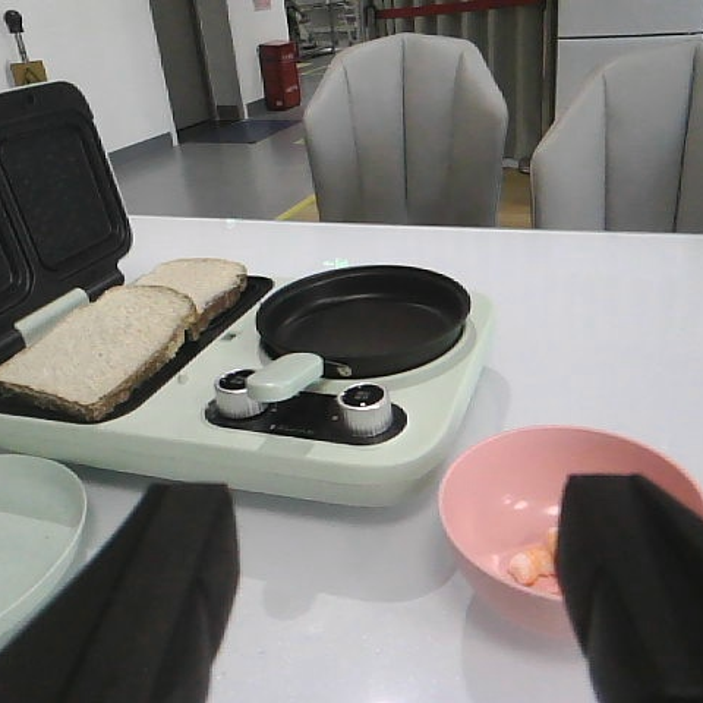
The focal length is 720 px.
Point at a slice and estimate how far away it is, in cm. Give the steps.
Position in the image: (112, 343)
Edges: (34, 403), (183, 294)
Size in the image = √((183 − 34)² + (403 − 294)²) = 185 px
Actual size ≈ 13.2 cm
Depth = focal length × actual size / size in the image = 720 × 13.2 / 185 = 51.4 cm
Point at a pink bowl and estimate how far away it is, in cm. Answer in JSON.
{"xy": [503, 489], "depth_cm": 41.1}
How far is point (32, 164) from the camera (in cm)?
60.2
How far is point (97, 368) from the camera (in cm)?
49.5
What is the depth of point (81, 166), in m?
0.65
